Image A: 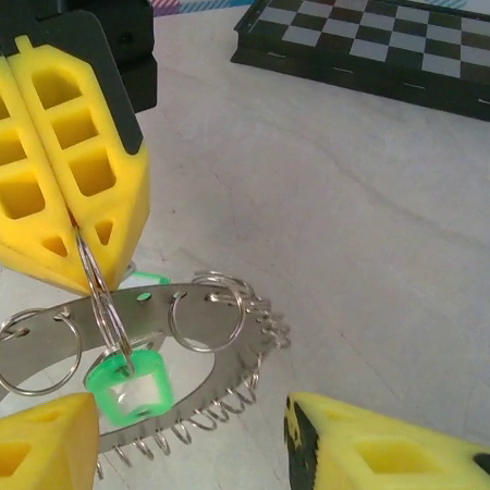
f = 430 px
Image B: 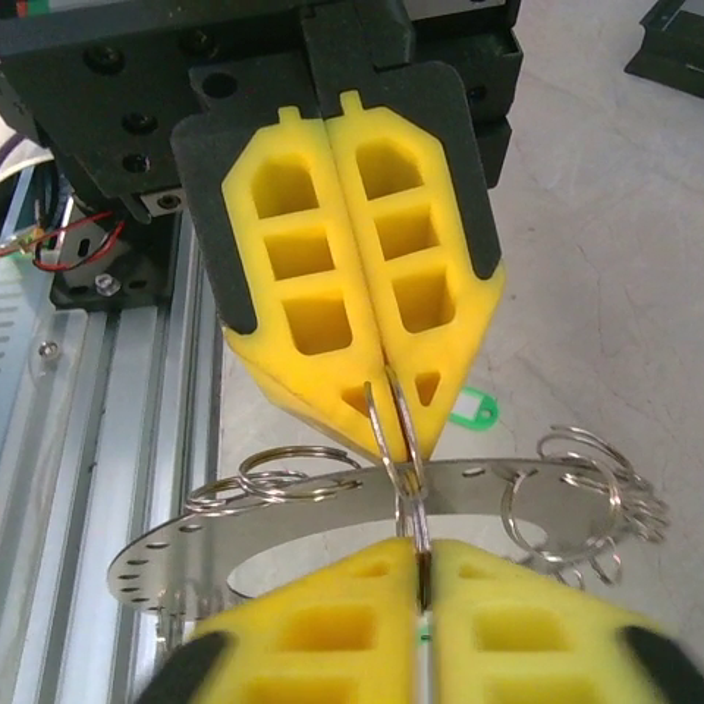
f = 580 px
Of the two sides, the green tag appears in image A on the left.
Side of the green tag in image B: right.
